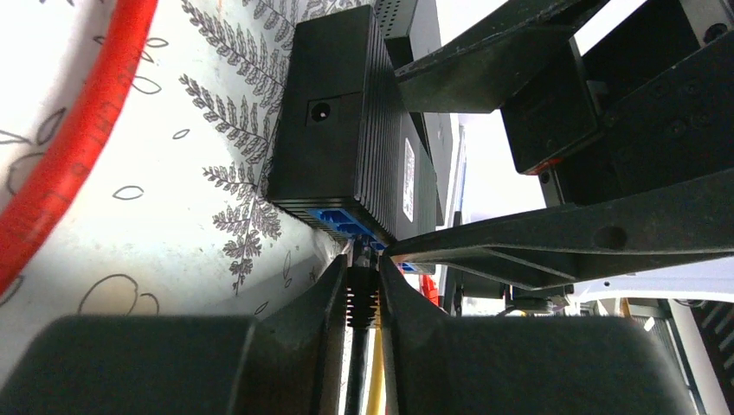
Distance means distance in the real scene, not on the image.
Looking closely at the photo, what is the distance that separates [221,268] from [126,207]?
0.030 metres

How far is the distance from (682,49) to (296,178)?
14.1 centimetres

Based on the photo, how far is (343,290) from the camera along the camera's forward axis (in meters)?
0.115

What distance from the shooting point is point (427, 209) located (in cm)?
21.3

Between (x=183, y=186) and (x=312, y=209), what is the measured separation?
0.134ft

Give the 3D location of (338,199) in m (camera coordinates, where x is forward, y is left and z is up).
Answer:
(0.107, 0.009, 0.003)

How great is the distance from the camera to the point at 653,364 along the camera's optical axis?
0.104ft

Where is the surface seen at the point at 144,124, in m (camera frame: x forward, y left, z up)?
(0.073, 0.045, 0.017)

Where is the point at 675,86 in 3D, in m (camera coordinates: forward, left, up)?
(0.118, -0.099, 0.040)

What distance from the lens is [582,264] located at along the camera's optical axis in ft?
0.477

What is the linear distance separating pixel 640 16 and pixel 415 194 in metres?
0.113

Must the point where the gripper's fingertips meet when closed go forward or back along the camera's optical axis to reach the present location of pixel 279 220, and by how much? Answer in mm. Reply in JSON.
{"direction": "back", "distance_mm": 30}

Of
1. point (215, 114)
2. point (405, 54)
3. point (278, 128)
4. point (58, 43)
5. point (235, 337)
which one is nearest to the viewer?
point (235, 337)

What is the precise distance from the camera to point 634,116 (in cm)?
13.1

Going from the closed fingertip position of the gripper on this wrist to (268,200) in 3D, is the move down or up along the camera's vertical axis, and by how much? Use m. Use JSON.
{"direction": "up", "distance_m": 0.022}

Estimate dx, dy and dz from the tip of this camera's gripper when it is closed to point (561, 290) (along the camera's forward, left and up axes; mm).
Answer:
(291, -231, -76)

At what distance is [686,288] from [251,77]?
48.5cm

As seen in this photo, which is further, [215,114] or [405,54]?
[405,54]

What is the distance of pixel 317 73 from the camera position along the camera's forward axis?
4.71 inches

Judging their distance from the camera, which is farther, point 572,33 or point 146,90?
point 572,33

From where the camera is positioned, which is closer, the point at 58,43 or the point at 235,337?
the point at 235,337

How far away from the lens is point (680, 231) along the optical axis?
10.1cm

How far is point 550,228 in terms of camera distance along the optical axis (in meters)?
0.122

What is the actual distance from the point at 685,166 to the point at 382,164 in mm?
98

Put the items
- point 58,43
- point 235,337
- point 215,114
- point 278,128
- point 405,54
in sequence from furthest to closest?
1. point 405,54
2. point 278,128
3. point 215,114
4. point 58,43
5. point 235,337

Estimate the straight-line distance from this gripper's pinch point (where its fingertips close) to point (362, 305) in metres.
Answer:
0.023

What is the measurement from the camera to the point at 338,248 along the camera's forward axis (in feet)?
0.532
